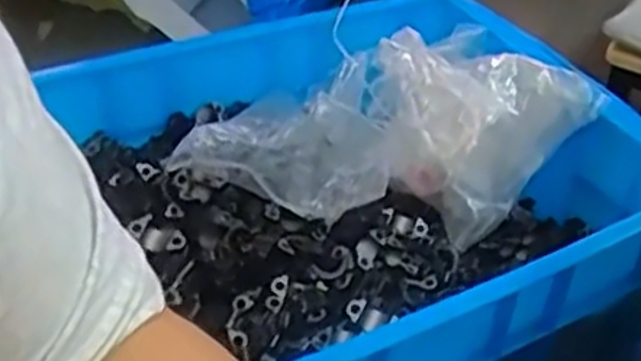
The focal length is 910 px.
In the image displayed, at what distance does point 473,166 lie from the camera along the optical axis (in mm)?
787

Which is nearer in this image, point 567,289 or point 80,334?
point 80,334

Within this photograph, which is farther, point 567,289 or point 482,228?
point 482,228

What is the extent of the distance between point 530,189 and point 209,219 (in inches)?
12.98

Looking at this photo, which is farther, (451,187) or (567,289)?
(451,187)

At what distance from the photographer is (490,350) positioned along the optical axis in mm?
645

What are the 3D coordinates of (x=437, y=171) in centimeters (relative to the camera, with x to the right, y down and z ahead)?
(10.4, -0.8, 80.3)

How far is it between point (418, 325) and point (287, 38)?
0.40 meters

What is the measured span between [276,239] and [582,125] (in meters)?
0.30

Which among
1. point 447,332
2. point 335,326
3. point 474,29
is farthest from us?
point 474,29

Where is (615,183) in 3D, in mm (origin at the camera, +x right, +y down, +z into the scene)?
(263, 3, 794)

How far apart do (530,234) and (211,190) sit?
0.999ft

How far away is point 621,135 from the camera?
2.549 feet

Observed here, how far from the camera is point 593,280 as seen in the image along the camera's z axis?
67.2 cm

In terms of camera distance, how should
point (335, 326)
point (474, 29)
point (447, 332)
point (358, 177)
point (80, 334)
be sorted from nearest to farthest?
point (80, 334) < point (447, 332) < point (335, 326) < point (358, 177) < point (474, 29)

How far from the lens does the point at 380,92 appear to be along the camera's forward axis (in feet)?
2.87

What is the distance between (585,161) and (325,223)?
251 mm

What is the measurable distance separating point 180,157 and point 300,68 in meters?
0.20

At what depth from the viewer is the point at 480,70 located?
0.78 m

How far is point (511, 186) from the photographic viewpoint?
0.79 meters

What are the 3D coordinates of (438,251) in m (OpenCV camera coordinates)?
(0.100, 0.060, 0.763)

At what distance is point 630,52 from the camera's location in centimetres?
104.6

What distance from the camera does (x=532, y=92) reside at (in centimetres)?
77.8
